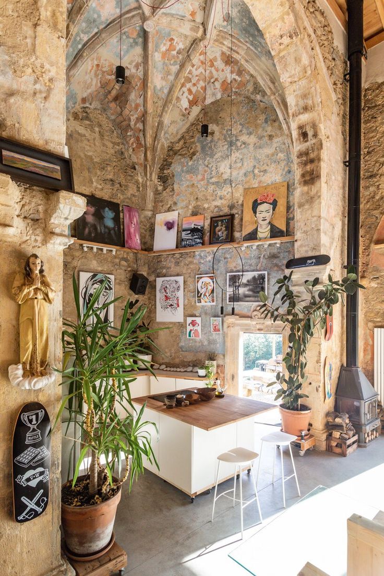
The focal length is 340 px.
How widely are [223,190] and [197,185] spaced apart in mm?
644

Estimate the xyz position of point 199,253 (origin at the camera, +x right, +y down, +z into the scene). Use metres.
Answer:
(0.15, -0.67, 6.63)

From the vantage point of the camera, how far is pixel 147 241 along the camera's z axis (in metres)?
7.29

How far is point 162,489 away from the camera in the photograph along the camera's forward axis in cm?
364

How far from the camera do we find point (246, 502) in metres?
3.26

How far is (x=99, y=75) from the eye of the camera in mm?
6121

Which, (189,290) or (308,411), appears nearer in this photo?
(308,411)

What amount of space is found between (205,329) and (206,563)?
414cm

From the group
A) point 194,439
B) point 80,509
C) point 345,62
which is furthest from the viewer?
point 345,62

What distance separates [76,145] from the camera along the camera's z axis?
6.26 metres

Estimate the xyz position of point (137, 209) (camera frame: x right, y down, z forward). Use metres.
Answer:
(-1.17, -1.68, 7.20)

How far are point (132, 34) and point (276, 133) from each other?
2.95 metres

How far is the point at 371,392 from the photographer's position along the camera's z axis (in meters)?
5.15

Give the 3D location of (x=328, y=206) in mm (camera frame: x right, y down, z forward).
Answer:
(2010, -1198, 4930)

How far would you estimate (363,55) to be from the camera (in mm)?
5586

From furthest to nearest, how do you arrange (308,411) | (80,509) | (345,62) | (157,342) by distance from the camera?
(157,342), (345,62), (308,411), (80,509)

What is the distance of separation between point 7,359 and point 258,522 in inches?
102

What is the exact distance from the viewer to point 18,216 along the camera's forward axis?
2.01m

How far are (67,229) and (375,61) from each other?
21.5ft

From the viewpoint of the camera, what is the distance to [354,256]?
17.1 ft

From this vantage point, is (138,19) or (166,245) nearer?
(138,19)

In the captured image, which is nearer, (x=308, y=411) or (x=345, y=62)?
(x=308, y=411)

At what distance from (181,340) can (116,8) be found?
5.67 meters
